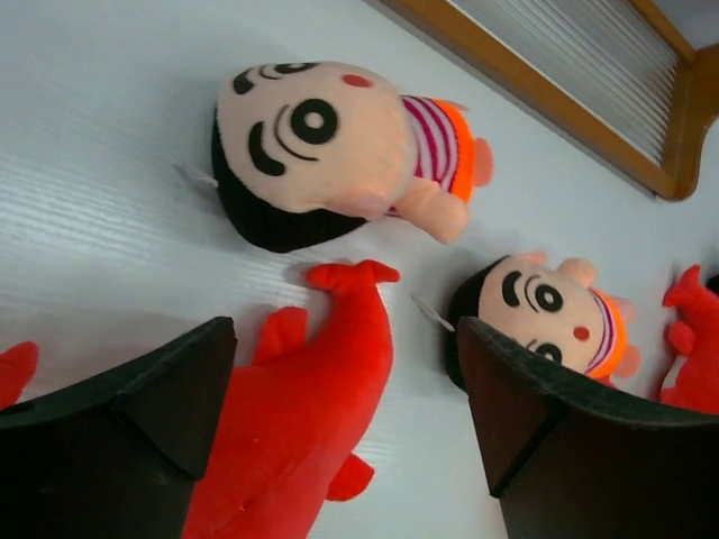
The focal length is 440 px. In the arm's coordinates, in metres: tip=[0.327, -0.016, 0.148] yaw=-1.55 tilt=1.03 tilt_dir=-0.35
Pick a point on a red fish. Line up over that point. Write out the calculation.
Red fish: pixel (300, 404)
Where the gripper would land: (236, 309)
Offset right in the image ≈ 0.016 m
Offset up in the image ≈ -0.046 m
Image right, in the arm's axes = (cos(yaw), sin(yaw)) = (cos(-1.55), sin(-1.55)) = (0.021, -1.000)
Image up, in the arm's axes = (-sin(yaw), cos(yaw)) = (1.000, 0.021)
Move = offset right · image right + offset up · image up = 0.016 · (0.021, -1.000) + (-0.046) · (1.000, 0.021) = (-0.046, -0.017) m
Target = tip + move = (0.327, -0.016) + (-0.046, -0.017) = (0.281, -0.033) m
Distance to move = √((-0.046)² + (-0.017)²) = 0.049 m
Lined up before moving (within 0.02 m)? 0.049 ≥ 0.02, so no
